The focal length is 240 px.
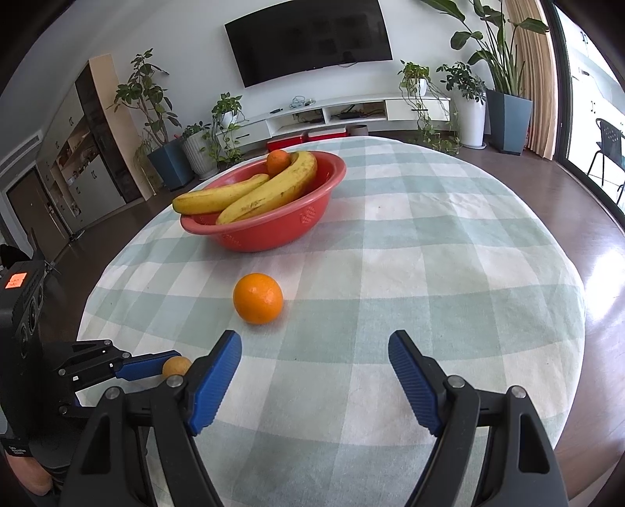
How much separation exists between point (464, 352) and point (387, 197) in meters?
0.204

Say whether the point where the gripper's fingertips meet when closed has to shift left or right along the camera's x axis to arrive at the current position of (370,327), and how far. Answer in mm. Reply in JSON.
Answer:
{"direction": "right", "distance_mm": 39}

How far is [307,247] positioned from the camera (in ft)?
0.777

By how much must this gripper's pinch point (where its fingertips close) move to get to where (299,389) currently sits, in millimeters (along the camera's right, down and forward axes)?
(-10, 40, 12)

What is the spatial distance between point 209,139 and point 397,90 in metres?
1.780

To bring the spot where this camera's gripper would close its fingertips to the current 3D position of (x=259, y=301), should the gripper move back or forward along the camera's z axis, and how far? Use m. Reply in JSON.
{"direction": "forward", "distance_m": 0.037}

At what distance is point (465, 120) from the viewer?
1330 millimetres

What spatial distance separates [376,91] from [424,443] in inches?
91.71

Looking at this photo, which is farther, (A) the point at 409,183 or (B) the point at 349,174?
(B) the point at 349,174

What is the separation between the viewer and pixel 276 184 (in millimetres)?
228

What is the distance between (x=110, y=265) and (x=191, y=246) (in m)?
0.221

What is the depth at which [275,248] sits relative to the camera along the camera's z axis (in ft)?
0.813

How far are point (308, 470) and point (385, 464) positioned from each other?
4.3 cm

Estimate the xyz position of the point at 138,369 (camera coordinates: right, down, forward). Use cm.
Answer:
(-13.6, 7.7, 13.8)

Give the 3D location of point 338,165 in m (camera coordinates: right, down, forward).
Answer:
(0.027, -0.113, 0.239)

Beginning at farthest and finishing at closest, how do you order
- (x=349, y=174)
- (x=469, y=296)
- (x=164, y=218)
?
(x=164, y=218) > (x=349, y=174) > (x=469, y=296)

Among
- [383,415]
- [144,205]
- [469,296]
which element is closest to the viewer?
[383,415]

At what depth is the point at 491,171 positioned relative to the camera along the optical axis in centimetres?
119.3

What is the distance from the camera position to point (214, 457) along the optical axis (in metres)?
0.111

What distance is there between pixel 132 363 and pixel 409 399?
186mm

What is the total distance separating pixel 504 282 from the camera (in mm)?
150

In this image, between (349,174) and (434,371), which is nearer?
(434,371)

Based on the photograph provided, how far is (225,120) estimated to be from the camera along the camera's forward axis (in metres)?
1.765

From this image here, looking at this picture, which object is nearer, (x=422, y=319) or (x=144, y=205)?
(x=422, y=319)

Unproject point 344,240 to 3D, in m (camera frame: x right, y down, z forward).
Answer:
(0.031, -0.030, 0.232)

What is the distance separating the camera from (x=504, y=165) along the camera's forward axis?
1.227 metres

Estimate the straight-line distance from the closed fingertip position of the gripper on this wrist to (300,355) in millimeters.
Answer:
38
